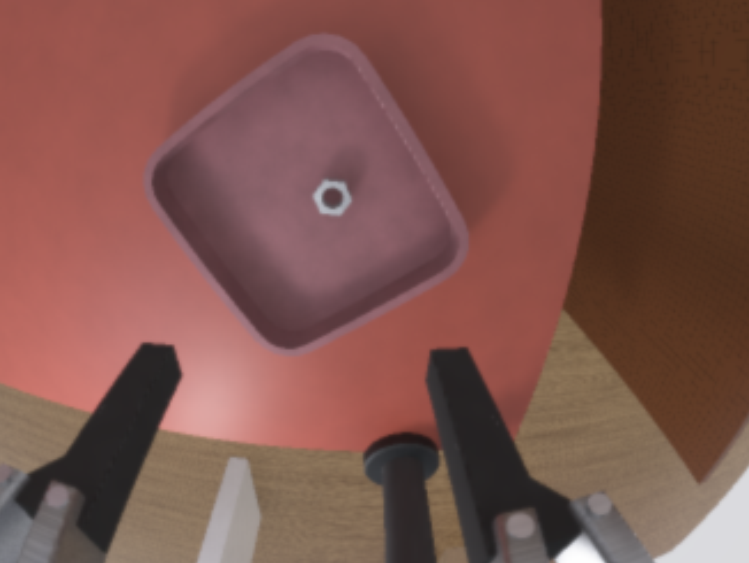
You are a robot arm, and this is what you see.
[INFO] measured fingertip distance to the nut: 21.6 cm
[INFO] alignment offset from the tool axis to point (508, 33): 14.4 cm to the right, then 11.7 cm up
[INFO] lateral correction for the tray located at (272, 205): Left
